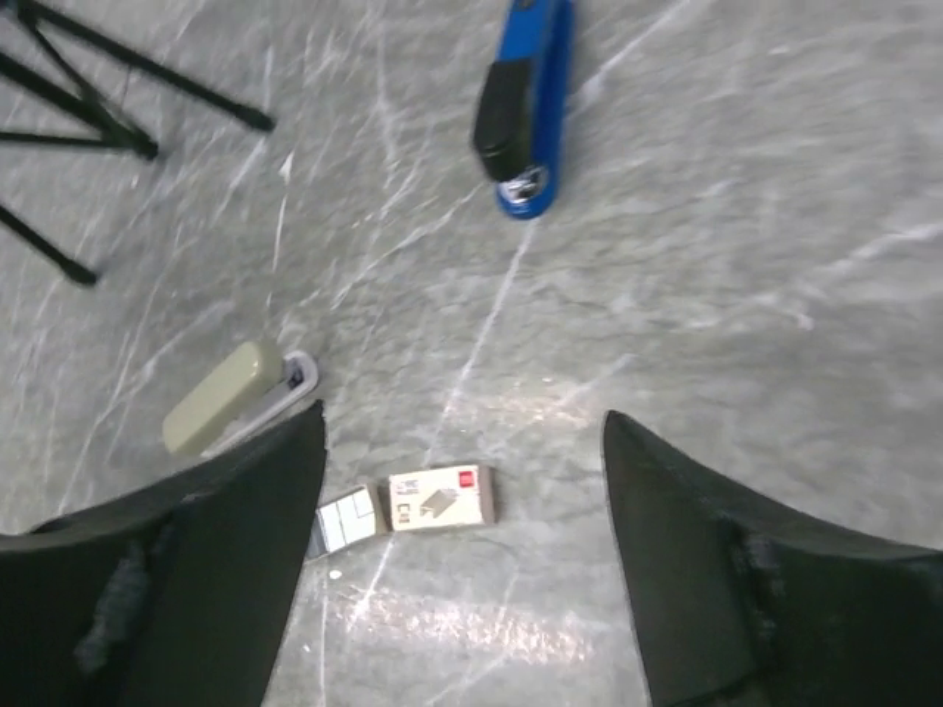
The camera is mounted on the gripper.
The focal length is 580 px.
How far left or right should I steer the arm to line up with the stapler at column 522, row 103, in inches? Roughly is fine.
1 inch to the right to line up with the stapler at column 522, row 103.
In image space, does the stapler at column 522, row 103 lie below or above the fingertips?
In the photo, the stapler at column 522, row 103 is above the fingertips.
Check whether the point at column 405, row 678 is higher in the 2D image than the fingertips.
No.
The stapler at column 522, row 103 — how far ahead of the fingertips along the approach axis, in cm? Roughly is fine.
21 centimeters or so.
